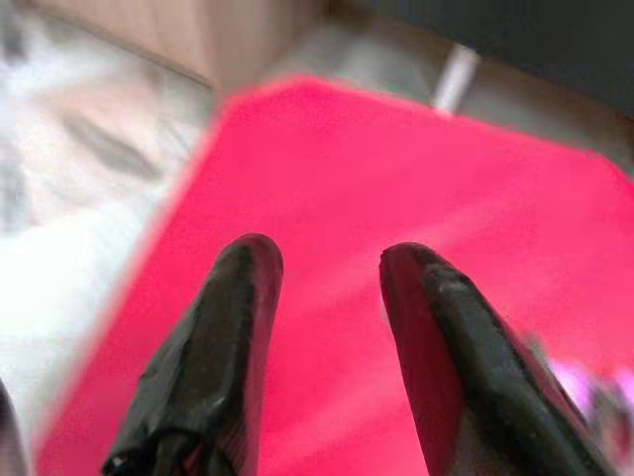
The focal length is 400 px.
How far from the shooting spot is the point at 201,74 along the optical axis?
2.692 feet

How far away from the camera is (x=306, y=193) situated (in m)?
0.204

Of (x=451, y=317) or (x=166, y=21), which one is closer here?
(x=451, y=317)

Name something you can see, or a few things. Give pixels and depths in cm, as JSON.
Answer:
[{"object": "keys", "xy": [594, 398], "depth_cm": 16.1}]

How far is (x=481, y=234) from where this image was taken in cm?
19.6

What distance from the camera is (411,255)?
8.6cm

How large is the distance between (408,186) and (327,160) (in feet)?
0.149

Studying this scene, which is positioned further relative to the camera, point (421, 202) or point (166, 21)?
point (166, 21)

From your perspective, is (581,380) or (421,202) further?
(421,202)

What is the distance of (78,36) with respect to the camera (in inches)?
33.22

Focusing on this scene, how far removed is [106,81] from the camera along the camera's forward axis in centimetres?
83.7

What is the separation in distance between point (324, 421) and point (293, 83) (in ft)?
0.609

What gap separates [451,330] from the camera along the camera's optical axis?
2.43 inches

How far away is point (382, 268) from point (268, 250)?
0.031 meters

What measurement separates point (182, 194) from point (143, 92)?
741 mm

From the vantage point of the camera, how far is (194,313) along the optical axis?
2.50 inches

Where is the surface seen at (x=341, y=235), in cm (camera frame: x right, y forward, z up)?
(1.5, 19.2, -0.3)

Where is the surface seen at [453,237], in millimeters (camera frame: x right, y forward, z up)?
(71, 195, -4)
